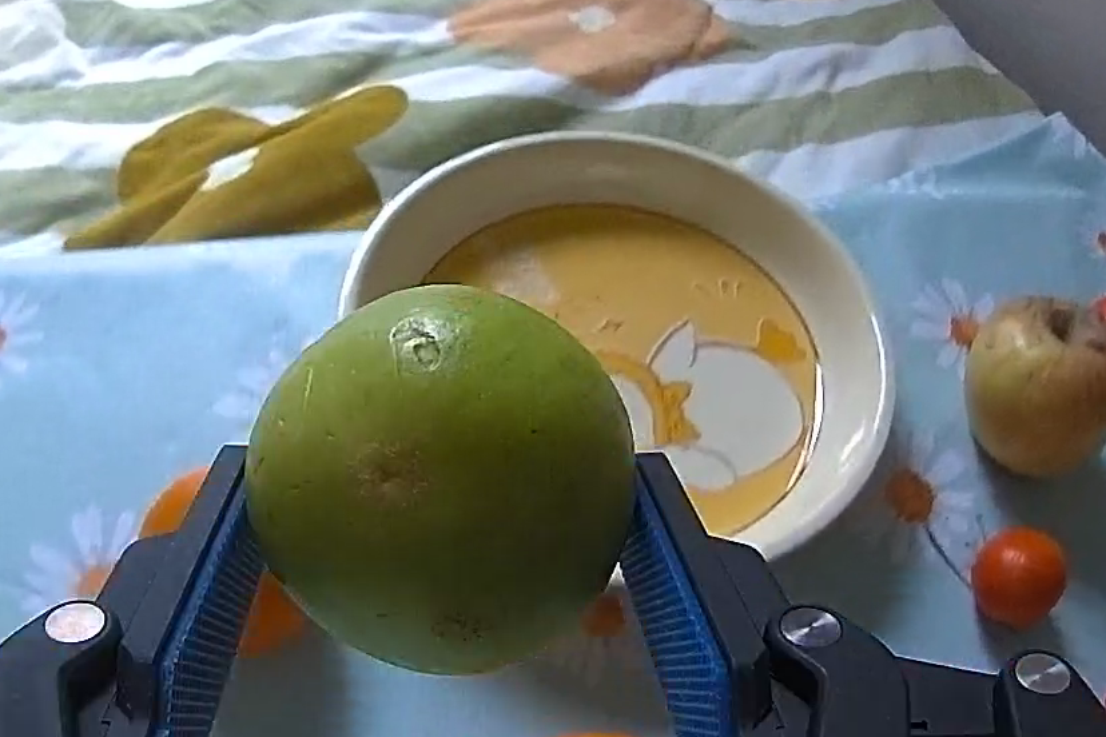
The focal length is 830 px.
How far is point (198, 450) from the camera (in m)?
0.277
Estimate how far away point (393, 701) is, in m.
0.218
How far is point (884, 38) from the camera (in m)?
0.776
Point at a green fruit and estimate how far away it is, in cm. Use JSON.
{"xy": [440, 474], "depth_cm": 9.3}
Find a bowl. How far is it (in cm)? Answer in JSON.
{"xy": [700, 341], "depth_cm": 30.5}
